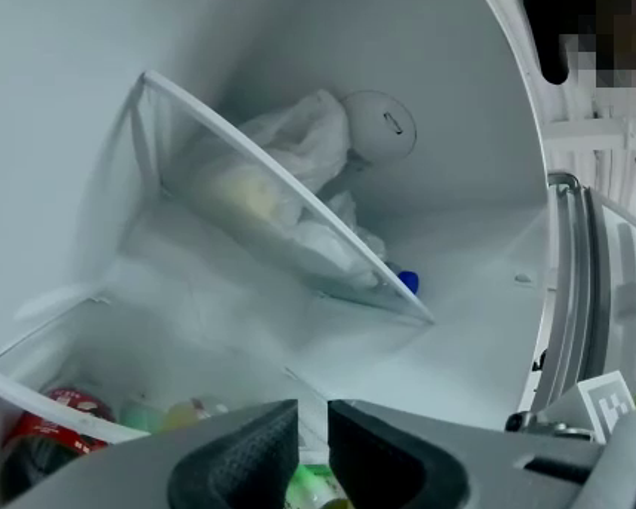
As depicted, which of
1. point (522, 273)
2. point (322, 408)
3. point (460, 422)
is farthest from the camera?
point (322, 408)

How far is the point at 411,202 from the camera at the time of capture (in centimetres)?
41.5

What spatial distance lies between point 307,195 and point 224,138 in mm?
70

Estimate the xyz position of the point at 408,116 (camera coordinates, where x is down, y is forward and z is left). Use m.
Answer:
(-0.188, 0.275, -0.118)

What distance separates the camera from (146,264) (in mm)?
316

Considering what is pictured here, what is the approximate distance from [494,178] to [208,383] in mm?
595

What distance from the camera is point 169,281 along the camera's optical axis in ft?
1.106

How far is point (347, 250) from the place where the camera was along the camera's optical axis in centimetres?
28.0

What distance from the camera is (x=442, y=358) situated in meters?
0.260

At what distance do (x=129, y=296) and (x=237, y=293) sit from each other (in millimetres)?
189

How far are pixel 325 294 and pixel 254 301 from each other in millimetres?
158

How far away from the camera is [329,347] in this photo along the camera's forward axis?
40.9cm

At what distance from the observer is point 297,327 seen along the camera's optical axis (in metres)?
0.479

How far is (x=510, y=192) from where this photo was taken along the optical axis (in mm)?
282

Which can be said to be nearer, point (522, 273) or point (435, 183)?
point (522, 273)

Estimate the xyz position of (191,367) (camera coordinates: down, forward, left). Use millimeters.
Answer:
(199, 343, 233)

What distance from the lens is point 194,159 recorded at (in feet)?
1.038

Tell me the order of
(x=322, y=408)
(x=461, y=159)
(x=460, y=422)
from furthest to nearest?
(x=322, y=408) → (x=461, y=159) → (x=460, y=422)

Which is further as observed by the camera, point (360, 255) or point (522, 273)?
point (522, 273)

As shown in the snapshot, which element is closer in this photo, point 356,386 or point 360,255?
point 360,255

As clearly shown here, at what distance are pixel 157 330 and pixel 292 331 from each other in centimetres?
27.1

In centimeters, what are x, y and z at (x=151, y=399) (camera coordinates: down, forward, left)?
(24.3, 28.6, 29.6)

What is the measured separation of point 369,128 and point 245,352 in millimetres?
446
